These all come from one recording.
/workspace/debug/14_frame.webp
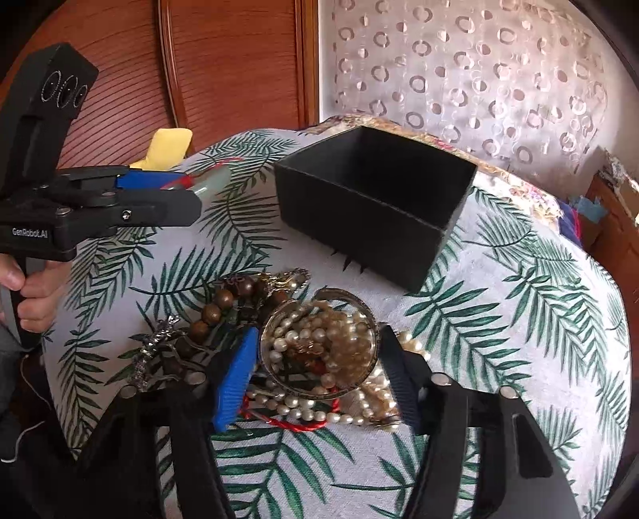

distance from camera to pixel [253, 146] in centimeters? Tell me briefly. Close to 34.8 cm.
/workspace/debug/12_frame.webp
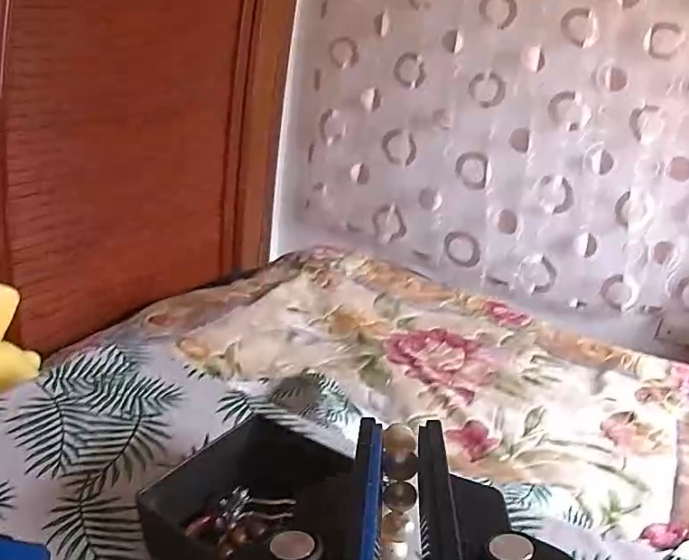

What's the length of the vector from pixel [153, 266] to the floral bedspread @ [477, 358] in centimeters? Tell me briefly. Roughly 82.1 cm.
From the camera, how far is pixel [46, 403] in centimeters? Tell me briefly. Somewhere near 48.7 cm.
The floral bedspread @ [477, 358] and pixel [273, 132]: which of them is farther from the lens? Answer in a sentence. Pixel [273, 132] is further.
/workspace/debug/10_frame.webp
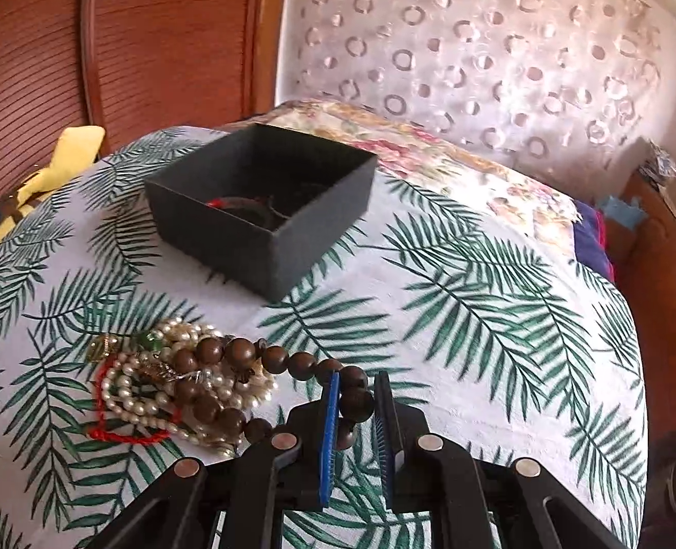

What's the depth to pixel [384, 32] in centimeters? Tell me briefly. Approximately 156.0 cm.
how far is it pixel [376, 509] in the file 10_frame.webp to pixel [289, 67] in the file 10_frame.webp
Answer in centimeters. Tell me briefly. Close to 250.7 cm.
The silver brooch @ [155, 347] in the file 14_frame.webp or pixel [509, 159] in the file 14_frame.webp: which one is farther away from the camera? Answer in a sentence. It's pixel [509, 159] in the file 14_frame.webp.
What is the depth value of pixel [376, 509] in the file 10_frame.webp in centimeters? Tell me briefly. Somewhere near 11.7 cm.
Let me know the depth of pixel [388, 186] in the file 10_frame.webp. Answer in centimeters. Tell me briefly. 31.8 cm from the camera.
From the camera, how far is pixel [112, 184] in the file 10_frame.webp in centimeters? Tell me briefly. About 30.1 cm from the camera.
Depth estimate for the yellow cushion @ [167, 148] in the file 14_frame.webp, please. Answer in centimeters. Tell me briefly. 48.5 cm, roughly.
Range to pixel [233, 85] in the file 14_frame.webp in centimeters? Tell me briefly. Around 76.3 cm.
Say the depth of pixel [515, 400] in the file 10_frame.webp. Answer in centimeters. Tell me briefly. 16.0 cm, roughly.
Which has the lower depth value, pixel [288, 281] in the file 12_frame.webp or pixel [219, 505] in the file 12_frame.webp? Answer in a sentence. Pixel [219, 505] in the file 12_frame.webp is closer to the camera.
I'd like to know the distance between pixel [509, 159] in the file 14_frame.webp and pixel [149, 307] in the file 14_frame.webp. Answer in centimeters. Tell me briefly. Around 220.8 cm.
